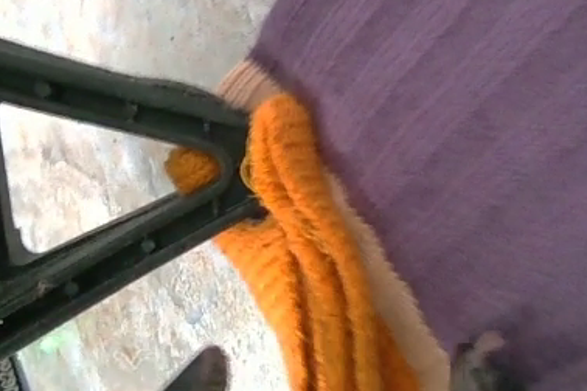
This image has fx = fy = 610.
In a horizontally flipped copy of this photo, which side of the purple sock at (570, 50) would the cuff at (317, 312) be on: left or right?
right
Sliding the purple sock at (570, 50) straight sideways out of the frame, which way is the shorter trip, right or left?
right
